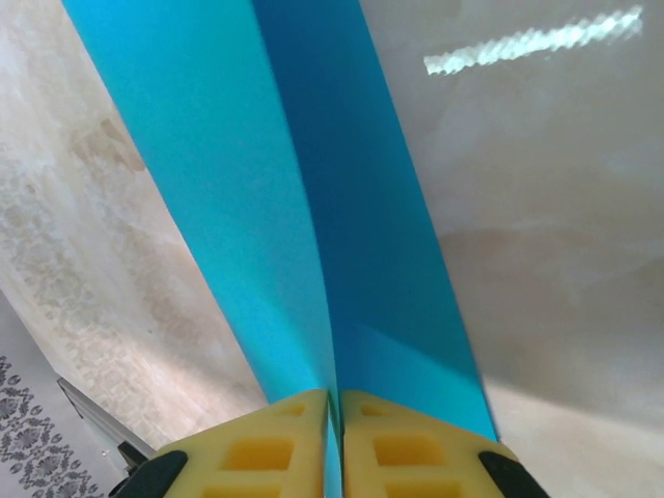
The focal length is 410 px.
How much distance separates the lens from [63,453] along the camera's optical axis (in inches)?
23.96

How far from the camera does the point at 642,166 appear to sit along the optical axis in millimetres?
57

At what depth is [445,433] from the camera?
0.069 m

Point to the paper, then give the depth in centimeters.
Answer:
(311, 208), 9.5 centimeters

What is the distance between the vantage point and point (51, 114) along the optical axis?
6.62 inches

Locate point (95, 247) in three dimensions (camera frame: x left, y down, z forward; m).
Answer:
(0.124, -0.003, 0.212)

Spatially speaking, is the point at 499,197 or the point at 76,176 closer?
the point at 499,197

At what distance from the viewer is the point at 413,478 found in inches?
2.25

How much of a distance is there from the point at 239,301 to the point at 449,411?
0.079m

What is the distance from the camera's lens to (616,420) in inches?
3.05

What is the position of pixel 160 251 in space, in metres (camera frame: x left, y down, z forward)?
(0.070, -0.001, 0.166)

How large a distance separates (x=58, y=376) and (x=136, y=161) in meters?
0.594

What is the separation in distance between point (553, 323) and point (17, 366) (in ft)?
2.274

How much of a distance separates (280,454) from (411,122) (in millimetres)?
63

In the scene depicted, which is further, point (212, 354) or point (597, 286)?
point (212, 354)

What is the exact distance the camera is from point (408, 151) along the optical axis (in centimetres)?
7.8

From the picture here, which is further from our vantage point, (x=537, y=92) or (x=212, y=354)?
(x=212, y=354)

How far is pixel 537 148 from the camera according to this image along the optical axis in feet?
0.211
